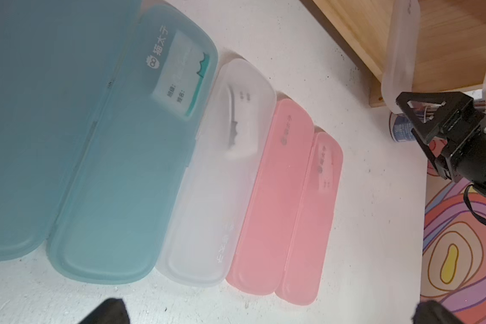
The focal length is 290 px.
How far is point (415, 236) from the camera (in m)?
0.681
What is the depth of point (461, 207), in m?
0.750
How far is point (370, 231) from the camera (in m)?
0.527
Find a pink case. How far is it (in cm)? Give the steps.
Location: (258, 264)
Opposite edges: (249, 293), (302, 109)
Apparent span = √((302 - 249)² + (293 - 109)²) = 191 px
Real span ≈ 21.7 cm
Distance = focal length × real span / apparent span = 290 × 21.7 / 191 = 32.9 cm
